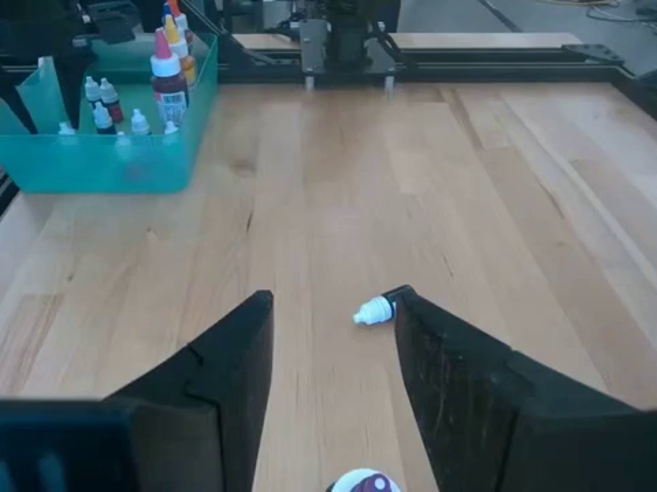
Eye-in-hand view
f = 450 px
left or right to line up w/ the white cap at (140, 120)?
left
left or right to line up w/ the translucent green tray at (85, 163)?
left
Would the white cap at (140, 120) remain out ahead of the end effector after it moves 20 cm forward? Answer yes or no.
Yes
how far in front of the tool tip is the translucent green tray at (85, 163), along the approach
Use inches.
12.1
